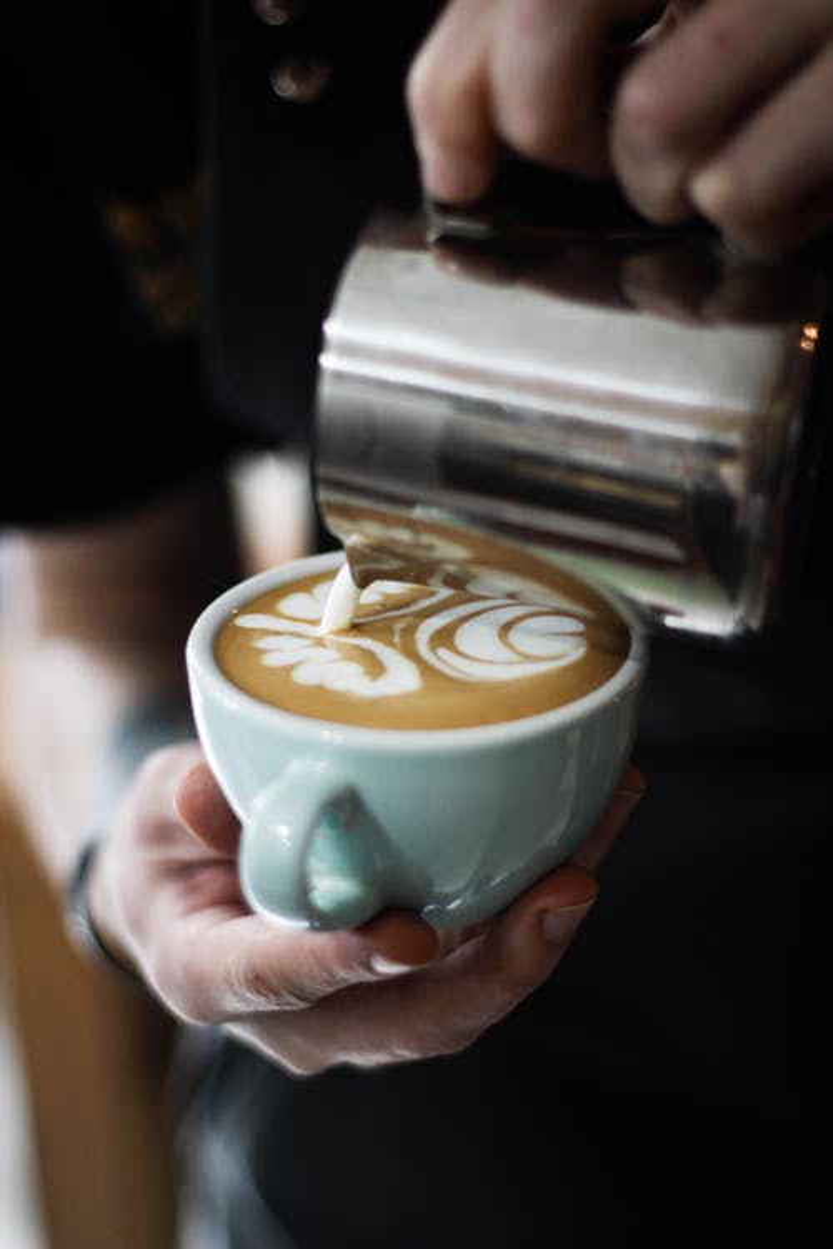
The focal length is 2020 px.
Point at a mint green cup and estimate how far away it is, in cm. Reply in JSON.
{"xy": [404, 791], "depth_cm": 40.0}
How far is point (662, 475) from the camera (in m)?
0.40
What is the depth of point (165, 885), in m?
0.52
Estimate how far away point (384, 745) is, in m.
0.40
